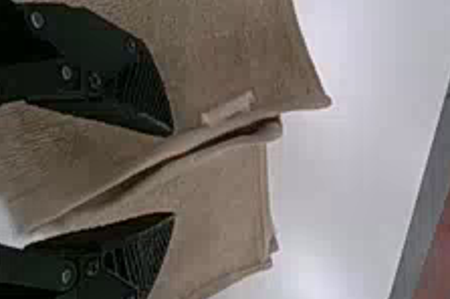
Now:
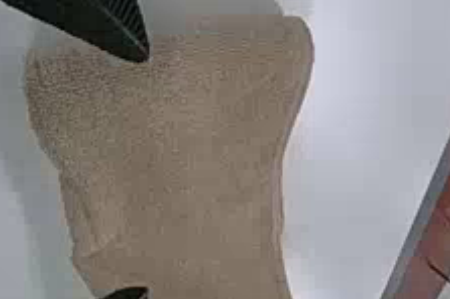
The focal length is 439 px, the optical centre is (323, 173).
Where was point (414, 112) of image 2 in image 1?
[414, 7]
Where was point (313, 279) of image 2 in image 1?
[320, 229]
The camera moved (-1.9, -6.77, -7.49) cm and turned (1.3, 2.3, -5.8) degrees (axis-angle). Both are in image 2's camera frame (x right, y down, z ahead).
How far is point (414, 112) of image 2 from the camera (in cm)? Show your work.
Same point in image 1: (414, 7)
Lens distortion: small
With the camera's turn undone = (414, 7) rotated by (-1.3, -2.3, 5.8) degrees = (411, 29)
Disparity in y = 29 - 112 = -83 px
Pixels from centre = 29 - 173 = -144 px
Depth = (focal length · move down - pixels from centre · move ahead) / disparity = (439 · (-6.77) - (-144) · (-7.49)) / (-83) = (-2972.03 - 1078.56) / (-83) = -4050.59 / (-83) = 48.8 cm
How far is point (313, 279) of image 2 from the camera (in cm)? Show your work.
Same point in image 1: (320, 229)
Lens distortion: small
With the camera's turn undone = (320, 229) rotated by (-1.3, -2.3, 5.8) degrees = (296, 238)
Disparity in y = 238 - 279 = -41 px
Pixels from centre = 238 - 173 = 65 px
Depth = (focal length · move down - pixels from centre · move ahead) / disparity = (439 · (-6.77) - 65 · (-7.49)) / (-41) = (-2972.03 - (-486.85)) / (-41) = -2485.18 / (-41) = 60.6 cm
